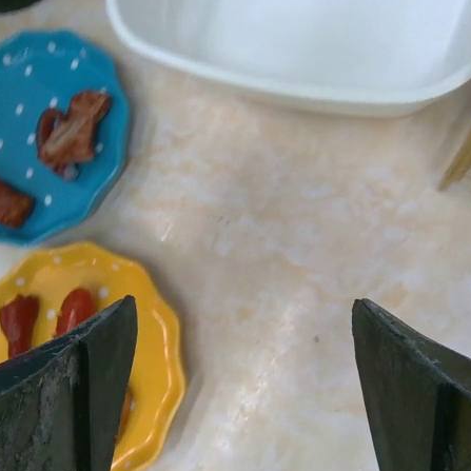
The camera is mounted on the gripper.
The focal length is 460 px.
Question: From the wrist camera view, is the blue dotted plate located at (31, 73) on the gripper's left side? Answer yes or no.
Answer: yes

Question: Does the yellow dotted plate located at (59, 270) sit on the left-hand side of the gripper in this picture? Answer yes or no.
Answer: yes

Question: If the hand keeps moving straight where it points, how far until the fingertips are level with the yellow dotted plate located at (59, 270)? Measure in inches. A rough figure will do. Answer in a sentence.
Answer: Counting only the direction the gripper points, the yellow dotted plate located at (59, 270) is ahead of the jaw tips by 6 inches.

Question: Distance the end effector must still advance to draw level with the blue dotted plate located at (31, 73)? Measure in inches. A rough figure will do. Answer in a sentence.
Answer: The along-axis distance from the fingertips to the blue dotted plate located at (31, 73) works out to 12 inches.

